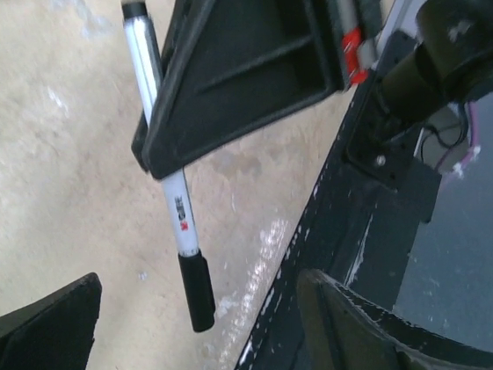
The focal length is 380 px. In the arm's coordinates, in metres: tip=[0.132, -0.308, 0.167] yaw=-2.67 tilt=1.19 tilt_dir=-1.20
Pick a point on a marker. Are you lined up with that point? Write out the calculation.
Marker: at (139, 25)
Going straight down, the gripper lands at: (195, 284)
Error right in the picture: about -0.034 m
Error up in the picture: about 0.080 m
Picture right, in the arm's axes = (cos(yaw), sin(yaw)) = (cos(-2.67), sin(-2.67)) = (-0.891, -0.454)
Picture up, in the arm's axes = (-sin(yaw), cos(yaw)) = (0.454, -0.891)
Move = error right * picture right + error up * picture up = -0.034 * (-0.891, -0.454) + 0.080 * (0.454, -0.891) = (0.067, -0.056) m
New position = tip + move = (0.132, -0.308) + (0.067, -0.056) = (0.199, -0.364) m
Distance to move = sqrt(0.067^2 + (-0.056)^2) = 0.087 m
Lined up (within 0.02 m)? 0.087 >= 0.02, so no
